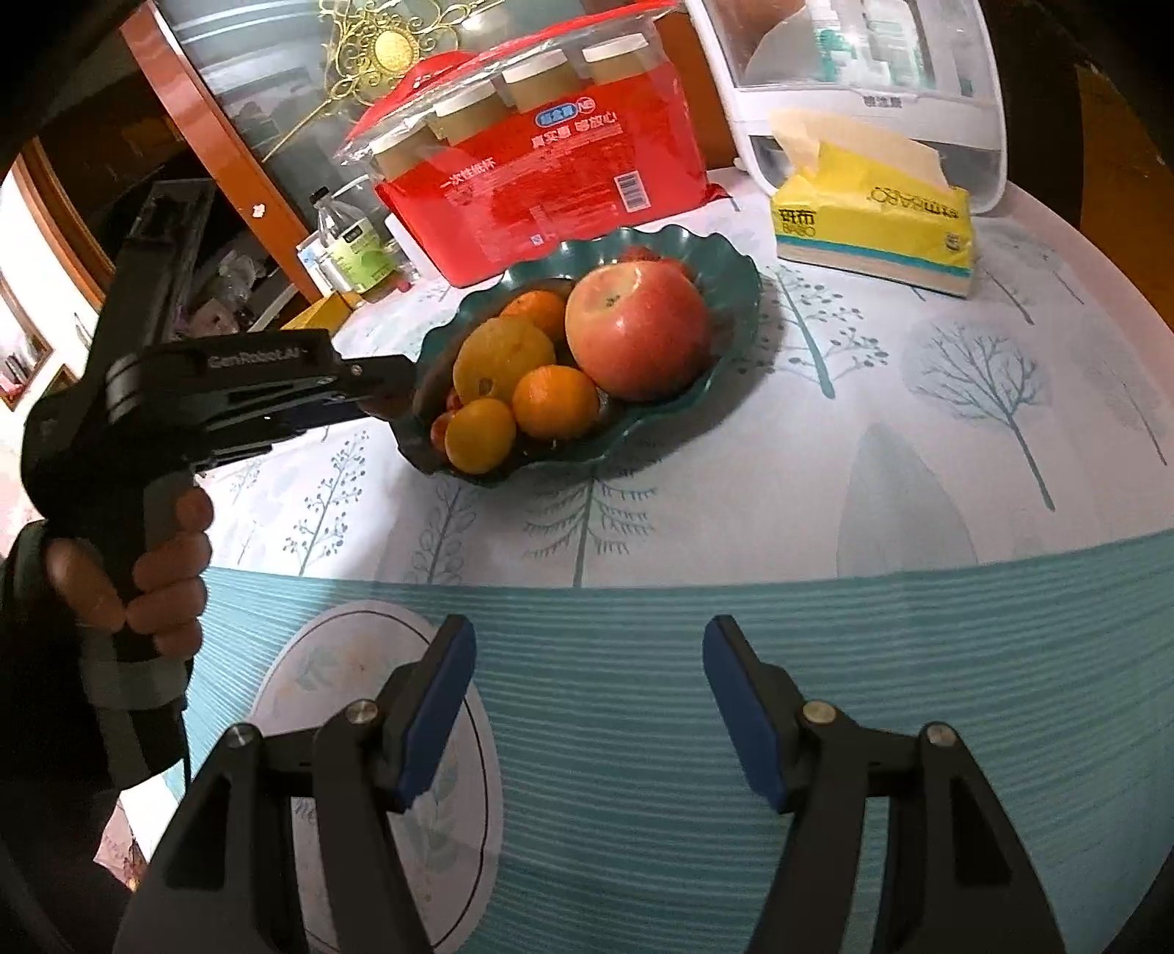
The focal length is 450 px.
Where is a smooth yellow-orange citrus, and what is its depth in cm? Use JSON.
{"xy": [556, 402], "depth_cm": 19.2}
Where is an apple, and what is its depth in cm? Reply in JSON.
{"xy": [637, 319], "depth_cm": 17.3}
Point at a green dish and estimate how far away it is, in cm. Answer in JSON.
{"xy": [727, 276], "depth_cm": 23.4}
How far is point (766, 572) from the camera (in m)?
0.154
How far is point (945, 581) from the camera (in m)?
0.121
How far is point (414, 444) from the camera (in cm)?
24.2
